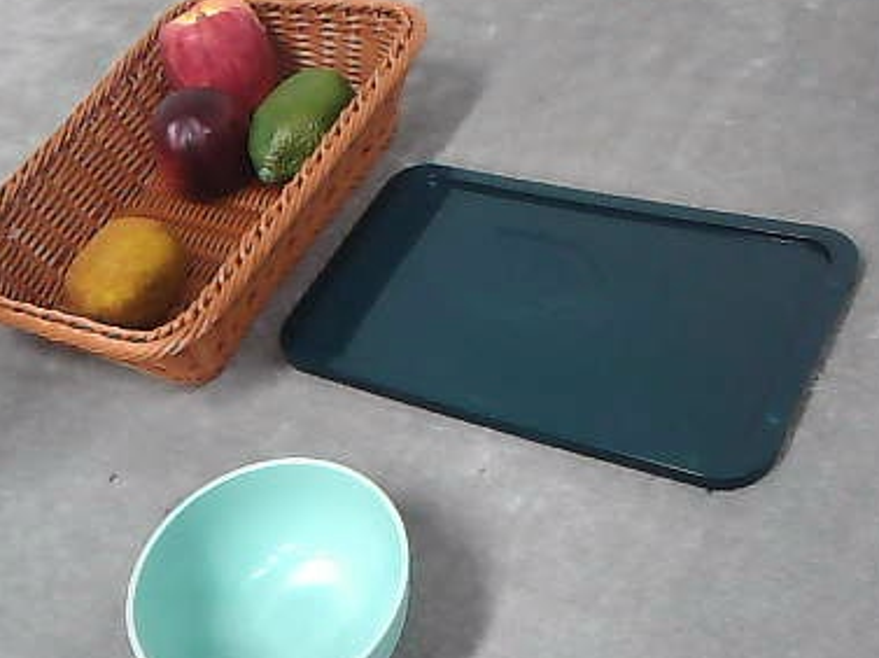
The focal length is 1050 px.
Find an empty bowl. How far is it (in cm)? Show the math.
Pixel: (271, 591)
Opposite edges: (135, 562), (407, 616)
Span in the image = √((407 − 135)² + (616 − 562)²) = 277 px
Actual span ≈ 11.9 cm
Distance from the camera = focal length × actual span / span in the image = 1050 × 11.9 / 277 = 45.1 cm
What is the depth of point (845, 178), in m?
0.552
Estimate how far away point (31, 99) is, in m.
0.800
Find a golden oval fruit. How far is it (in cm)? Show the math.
Pixel: (127, 269)
Opposite edges: (74, 257), (185, 285)
Span in the image = √((185 − 74)² + (285 − 257)²) = 114 px
Actual span ≈ 6.2 cm
Distance from the camera = focal length × actual span / span in the image = 1050 × 6.2 / 114 = 57.1 cm
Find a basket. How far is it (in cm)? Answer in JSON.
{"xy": [50, 192], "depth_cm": 63.6}
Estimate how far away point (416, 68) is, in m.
0.703
